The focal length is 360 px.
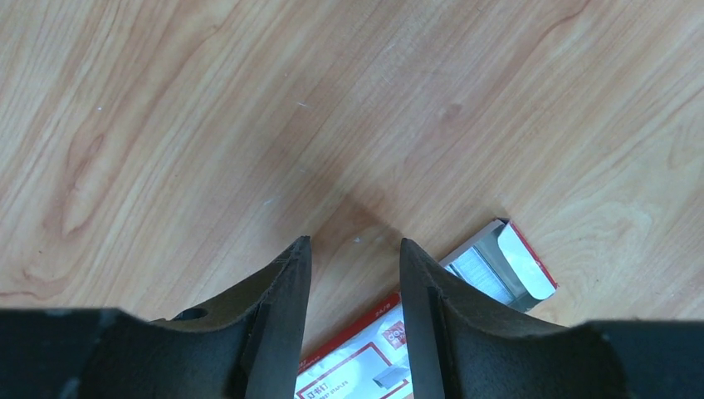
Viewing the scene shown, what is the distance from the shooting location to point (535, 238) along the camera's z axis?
6.04 inches

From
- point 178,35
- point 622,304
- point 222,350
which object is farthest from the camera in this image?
point 622,304

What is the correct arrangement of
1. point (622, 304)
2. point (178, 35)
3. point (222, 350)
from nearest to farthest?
1. point (222, 350)
2. point (178, 35)
3. point (622, 304)

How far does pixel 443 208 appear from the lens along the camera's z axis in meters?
0.15

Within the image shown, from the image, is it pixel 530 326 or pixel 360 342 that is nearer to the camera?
pixel 530 326

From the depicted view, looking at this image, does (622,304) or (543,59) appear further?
(622,304)

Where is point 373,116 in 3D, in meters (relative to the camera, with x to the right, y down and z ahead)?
(0.006, -0.034, 0.141)

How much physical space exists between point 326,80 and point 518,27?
0.07 m

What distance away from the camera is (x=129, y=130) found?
0.14m

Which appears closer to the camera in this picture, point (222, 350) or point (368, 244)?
point (222, 350)

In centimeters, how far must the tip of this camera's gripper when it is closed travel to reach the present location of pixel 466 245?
4.6

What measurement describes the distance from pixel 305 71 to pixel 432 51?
49 mm

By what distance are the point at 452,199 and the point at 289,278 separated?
8.0 cm

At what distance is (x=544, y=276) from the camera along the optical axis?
147mm

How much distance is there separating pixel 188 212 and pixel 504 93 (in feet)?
0.45

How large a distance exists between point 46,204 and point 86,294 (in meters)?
0.04

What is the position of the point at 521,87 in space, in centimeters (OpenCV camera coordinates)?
(6.4, -4.5, 13.9)

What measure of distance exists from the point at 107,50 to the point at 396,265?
142 millimetres

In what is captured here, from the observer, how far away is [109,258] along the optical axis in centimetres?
15.4

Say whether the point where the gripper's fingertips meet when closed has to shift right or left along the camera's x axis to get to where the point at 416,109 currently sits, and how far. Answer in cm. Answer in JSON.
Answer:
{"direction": "right", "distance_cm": 2.4}

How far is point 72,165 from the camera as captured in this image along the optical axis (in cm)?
14.4

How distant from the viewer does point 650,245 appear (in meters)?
0.15

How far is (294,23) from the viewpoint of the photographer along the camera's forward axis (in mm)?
133

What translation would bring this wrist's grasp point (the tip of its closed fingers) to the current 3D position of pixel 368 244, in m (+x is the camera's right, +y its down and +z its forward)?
(0.006, 0.000, 0.004)

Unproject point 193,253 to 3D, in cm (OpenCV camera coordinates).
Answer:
(-7.1, 2.1, 15.3)

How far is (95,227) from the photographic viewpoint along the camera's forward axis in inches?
5.91

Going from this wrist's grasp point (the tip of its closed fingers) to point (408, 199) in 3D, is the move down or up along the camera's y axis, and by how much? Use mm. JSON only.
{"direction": "up", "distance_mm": 19}
